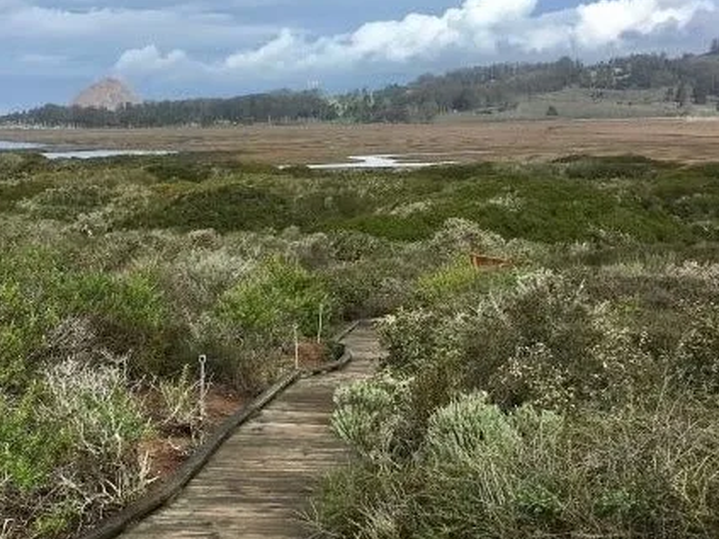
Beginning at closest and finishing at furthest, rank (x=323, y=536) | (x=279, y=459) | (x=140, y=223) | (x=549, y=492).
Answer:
(x=549, y=492)
(x=323, y=536)
(x=279, y=459)
(x=140, y=223)

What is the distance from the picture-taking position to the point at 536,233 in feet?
85.2

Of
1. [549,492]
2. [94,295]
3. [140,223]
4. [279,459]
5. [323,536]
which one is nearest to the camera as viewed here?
[549,492]

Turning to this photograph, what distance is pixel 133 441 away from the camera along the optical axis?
7.61m

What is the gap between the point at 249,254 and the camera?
20.7 meters

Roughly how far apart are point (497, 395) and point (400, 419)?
740mm

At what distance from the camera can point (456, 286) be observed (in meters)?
13.8

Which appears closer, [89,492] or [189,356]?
[89,492]

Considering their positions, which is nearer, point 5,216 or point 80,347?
point 80,347

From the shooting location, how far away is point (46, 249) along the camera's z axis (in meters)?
12.8

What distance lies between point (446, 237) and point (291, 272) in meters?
8.47

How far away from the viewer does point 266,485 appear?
7.54 m

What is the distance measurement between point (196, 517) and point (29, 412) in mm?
1406

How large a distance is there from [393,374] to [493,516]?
13.9 feet

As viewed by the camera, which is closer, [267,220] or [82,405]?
[82,405]

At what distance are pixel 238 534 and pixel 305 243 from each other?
16146 millimetres

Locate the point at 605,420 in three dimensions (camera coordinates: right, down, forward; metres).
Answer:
(1.34, 0.82, 5.30)

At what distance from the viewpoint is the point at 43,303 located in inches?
376

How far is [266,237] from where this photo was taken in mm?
24978

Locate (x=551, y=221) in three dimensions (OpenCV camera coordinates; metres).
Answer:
(5.33, -1.33, 26.81)

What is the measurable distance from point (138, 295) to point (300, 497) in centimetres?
440

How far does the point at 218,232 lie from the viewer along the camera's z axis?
28411mm

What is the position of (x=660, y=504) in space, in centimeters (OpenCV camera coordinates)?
(138, 107, 449)
